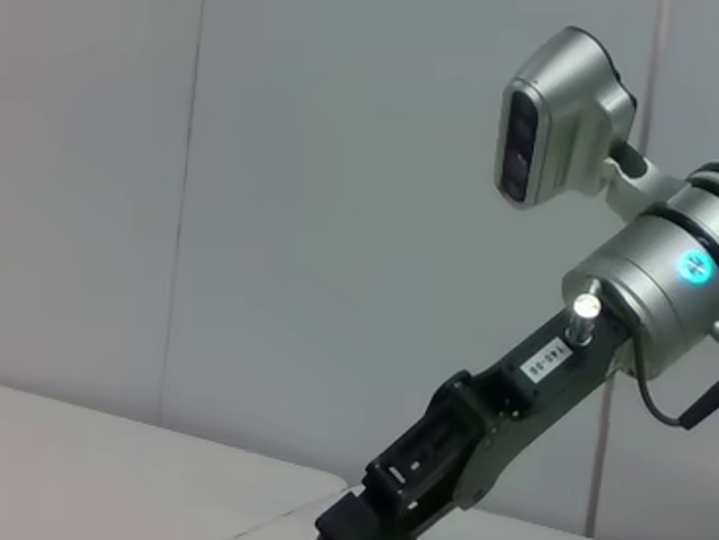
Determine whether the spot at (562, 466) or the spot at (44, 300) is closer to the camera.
spot at (562, 466)

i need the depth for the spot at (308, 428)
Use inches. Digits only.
37.4

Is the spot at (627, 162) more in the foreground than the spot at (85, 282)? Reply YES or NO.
YES

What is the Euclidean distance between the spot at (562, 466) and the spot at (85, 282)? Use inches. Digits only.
17.2

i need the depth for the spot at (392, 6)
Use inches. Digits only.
35.4

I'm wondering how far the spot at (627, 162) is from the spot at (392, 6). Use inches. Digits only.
14.1

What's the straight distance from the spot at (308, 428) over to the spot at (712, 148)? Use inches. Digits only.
14.7

